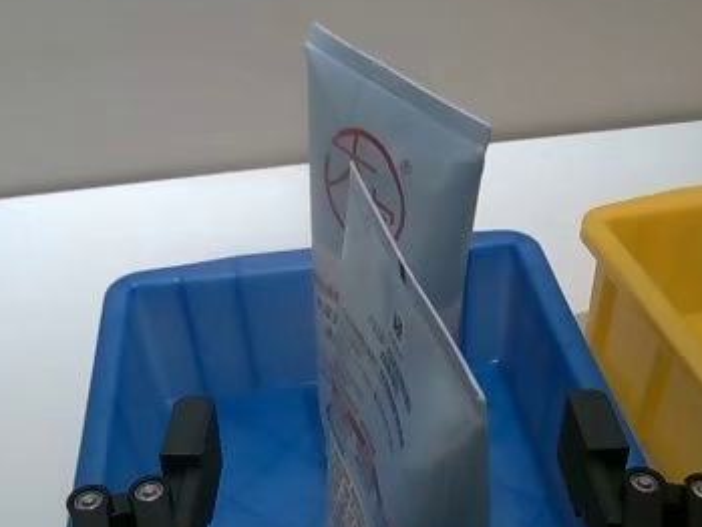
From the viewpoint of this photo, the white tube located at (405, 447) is 164 millimetres away.
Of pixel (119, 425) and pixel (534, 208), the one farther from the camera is pixel (534, 208).
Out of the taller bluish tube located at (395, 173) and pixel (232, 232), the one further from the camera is pixel (232, 232).
